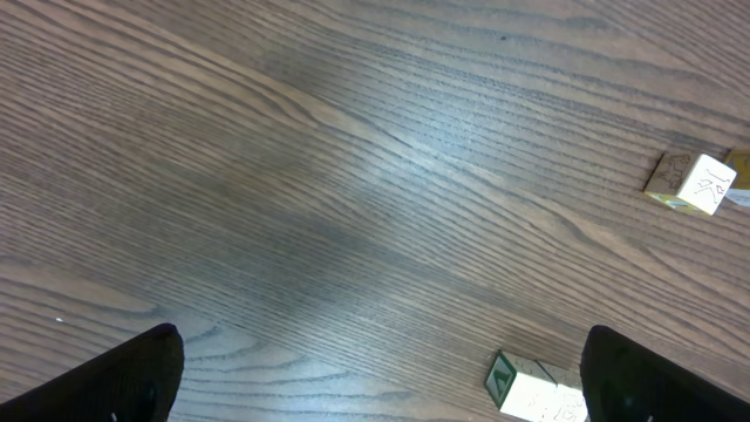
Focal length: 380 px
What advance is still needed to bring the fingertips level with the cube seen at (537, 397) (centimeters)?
10.0

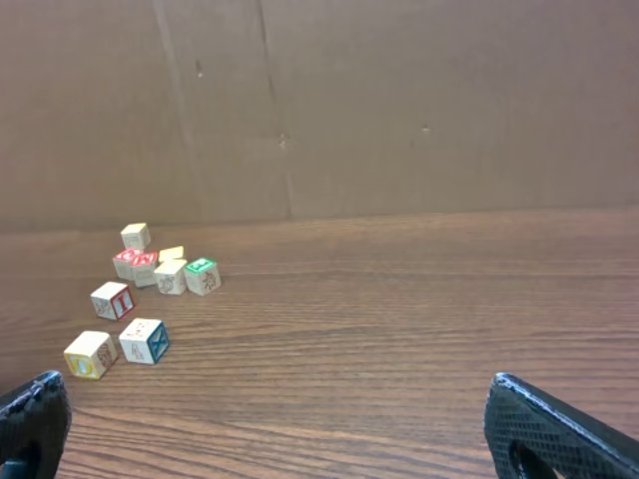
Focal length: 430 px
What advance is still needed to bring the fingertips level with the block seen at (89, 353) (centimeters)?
23.5

